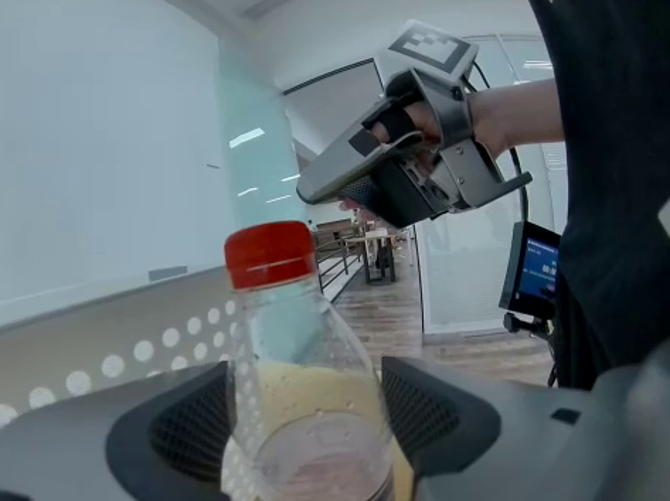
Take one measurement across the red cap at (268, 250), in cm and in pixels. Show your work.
True span ≈ 2.2 cm
Edge pixels: (263, 223), (276, 283)
Apparent span = √((276 − 263)² + (283 − 223)²) = 61 px
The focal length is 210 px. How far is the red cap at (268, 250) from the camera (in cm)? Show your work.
Distance = focal length × true span ÷ apparent span = 210 × 2.2 ÷ 61 = 7.6 cm
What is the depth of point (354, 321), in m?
2.067
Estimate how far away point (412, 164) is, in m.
0.163
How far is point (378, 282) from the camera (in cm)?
326.9
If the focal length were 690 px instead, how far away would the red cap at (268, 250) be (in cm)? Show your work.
Distance = focal length × true span ÷ apparent span = 690 × 2.2 ÷ 61 = 24.9 cm
